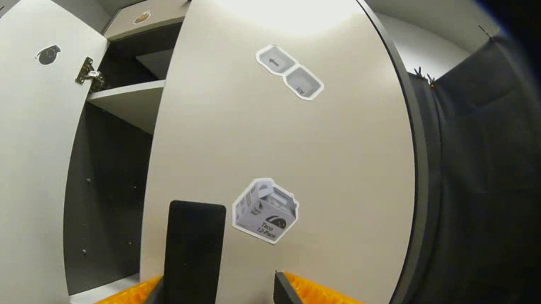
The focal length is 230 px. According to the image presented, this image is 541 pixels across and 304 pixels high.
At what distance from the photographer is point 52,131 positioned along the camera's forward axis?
0.764 feet

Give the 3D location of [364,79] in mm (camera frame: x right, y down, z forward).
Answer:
(104, -89, 218)

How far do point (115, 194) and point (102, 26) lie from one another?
1.521ft

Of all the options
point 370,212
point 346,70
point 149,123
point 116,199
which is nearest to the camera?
point 370,212

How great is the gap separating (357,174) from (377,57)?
0.170m

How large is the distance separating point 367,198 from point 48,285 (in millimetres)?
474

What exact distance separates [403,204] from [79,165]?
48.4 centimetres

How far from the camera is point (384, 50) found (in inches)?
9.57

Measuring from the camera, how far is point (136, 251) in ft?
1.481

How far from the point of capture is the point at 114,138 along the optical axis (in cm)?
40.7

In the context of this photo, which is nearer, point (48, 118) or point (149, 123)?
point (48, 118)

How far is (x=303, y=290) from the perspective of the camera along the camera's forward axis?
0.115 meters

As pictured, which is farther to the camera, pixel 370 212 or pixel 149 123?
pixel 149 123

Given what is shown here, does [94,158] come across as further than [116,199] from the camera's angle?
No

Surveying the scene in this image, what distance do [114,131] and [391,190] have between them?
1.665 feet

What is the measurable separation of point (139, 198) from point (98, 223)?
16.1cm

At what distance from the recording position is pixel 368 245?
0.170 metres

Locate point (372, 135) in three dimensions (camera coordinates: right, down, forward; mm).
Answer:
(98, -20, 199)

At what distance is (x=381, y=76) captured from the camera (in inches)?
8.84

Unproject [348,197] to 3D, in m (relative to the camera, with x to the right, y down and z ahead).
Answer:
(0.067, 0.040, 0.180)

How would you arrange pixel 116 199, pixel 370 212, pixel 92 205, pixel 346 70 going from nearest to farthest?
1. pixel 370 212
2. pixel 346 70
3. pixel 92 205
4. pixel 116 199

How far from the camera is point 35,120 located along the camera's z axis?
0.648 ft

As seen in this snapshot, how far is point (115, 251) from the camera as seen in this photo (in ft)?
1.226
